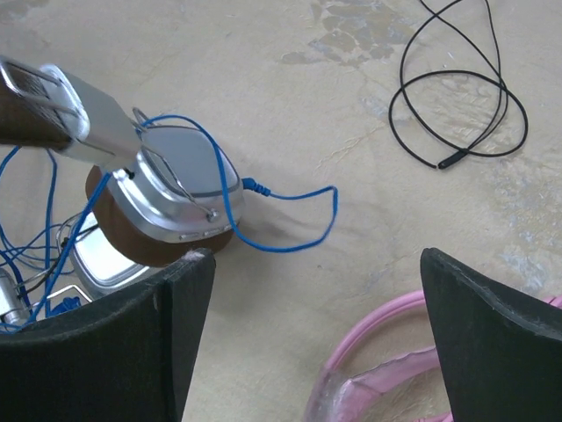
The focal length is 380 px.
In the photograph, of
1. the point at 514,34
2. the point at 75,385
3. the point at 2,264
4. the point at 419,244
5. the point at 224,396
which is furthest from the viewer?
the point at 514,34

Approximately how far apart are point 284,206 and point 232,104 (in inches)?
3.77

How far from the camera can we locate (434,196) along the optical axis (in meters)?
0.258

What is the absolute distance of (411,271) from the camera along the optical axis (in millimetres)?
241

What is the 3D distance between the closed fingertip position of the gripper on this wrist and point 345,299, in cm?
10.2

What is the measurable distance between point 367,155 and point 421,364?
14.9 cm

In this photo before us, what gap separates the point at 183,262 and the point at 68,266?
0.570 feet

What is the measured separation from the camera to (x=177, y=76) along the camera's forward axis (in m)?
0.318

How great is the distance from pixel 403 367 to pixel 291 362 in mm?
73

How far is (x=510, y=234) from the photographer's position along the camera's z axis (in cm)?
24.2

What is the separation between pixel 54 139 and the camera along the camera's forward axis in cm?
13.4

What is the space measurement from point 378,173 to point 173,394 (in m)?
0.202

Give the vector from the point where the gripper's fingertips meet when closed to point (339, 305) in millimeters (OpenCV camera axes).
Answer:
(23, 42, 89)

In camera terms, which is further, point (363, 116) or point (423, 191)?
point (363, 116)

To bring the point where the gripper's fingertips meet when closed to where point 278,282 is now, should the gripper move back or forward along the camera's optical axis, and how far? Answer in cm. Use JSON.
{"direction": "forward", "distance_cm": 9.9}

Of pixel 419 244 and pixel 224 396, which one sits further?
pixel 419 244

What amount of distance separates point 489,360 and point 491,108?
0.826 ft

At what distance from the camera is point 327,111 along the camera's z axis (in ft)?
0.958

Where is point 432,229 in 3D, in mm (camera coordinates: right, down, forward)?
(103, 12, 249)

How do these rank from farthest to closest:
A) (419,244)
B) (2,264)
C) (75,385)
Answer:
(2,264) > (419,244) > (75,385)

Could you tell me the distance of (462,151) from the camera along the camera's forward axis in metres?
0.264

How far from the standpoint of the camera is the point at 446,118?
27.9cm

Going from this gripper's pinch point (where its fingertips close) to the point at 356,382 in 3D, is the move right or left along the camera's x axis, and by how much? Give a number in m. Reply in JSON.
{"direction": "right", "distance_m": 0.023}

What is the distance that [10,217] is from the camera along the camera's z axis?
0.286 m

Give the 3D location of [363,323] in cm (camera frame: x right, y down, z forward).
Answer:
(4.5, 6.1, 20.3)

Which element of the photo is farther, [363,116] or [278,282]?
[363,116]

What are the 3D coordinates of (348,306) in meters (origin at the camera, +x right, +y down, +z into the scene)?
(0.043, 0.060, 0.237)
